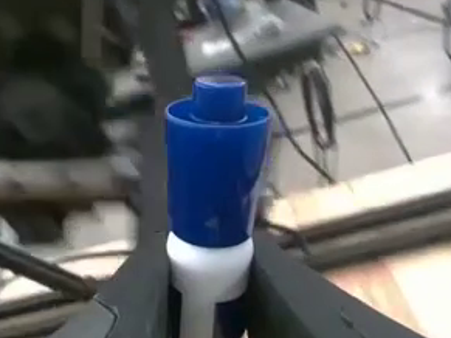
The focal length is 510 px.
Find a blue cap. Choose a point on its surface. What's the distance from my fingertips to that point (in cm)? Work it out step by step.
Where the fingertips would meet: at (205, 251), depth ≈ 10.9 cm
Blue cap: at (214, 123), depth ≈ 8.1 cm
Forward = object depth - fingertip depth = 8.1 - 10.9 = -2.8 cm
Right of the fingertips ≈ -0.1 cm
Down from the fingertips ≈ -2.5 cm
Distance = sqrt(forward^2 + right^2 + down^2) = sqrt((-2.8)^2 + (-0.1)^2 + (-2.5)^2) = 3.8 cm
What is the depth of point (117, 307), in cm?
7.2
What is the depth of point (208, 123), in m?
0.081
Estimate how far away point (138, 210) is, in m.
0.194
